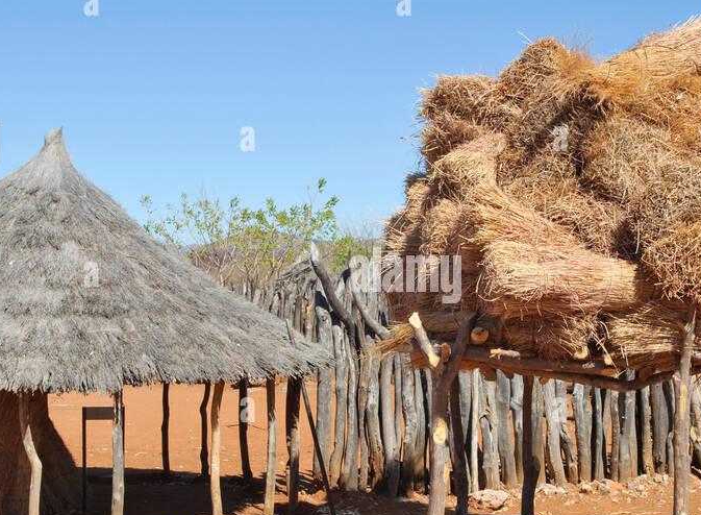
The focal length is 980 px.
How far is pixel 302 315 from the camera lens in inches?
513

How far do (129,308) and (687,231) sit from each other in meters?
5.46

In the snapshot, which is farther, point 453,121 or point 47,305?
point 47,305

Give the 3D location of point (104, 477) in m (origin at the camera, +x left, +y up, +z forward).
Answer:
(3.04, -2.73, 12.13)

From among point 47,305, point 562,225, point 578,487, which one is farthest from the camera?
point 578,487

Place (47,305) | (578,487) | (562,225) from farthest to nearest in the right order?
1. (578,487)
2. (47,305)
3. (562,225)

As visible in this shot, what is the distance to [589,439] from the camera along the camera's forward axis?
37.1 feet

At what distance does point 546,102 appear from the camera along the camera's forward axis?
6.88 metres

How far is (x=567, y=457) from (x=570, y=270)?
580 centimetres

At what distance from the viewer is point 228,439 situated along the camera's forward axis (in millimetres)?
14746

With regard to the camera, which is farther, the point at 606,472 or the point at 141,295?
the point at 606,472

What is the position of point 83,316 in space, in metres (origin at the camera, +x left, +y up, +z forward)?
(2.45, -0.55, 9.14)

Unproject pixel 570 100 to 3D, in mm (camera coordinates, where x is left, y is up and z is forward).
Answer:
(-1511, 1073, 6723)

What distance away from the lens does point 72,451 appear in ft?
46.7

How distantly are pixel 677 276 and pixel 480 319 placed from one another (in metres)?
1.68

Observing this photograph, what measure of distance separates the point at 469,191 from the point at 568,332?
3.75 ft

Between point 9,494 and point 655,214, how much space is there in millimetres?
6830

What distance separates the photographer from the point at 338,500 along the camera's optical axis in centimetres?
1116

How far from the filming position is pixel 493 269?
609 cm

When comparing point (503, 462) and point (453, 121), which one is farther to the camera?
point (503, 462)

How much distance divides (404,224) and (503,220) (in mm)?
1672

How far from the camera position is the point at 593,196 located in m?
6.51

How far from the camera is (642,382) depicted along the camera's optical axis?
23.3 ft
